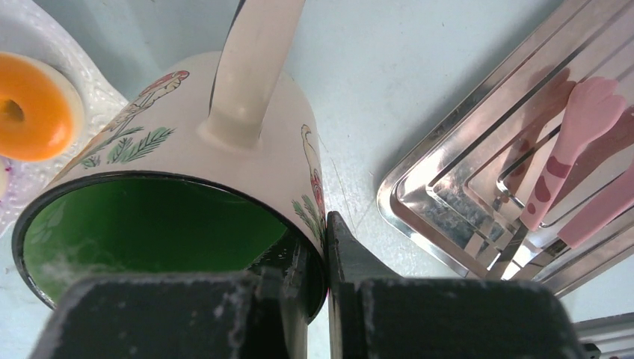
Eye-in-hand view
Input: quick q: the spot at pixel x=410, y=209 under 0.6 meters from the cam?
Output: yep
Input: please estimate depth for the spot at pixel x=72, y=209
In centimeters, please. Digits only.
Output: 11.5
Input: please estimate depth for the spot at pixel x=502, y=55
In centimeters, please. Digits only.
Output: 23.1
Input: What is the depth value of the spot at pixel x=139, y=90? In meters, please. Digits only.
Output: 0.226
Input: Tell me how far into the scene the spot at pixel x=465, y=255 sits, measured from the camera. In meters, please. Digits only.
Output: 0.319
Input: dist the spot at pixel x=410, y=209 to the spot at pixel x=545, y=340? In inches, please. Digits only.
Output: 10.4
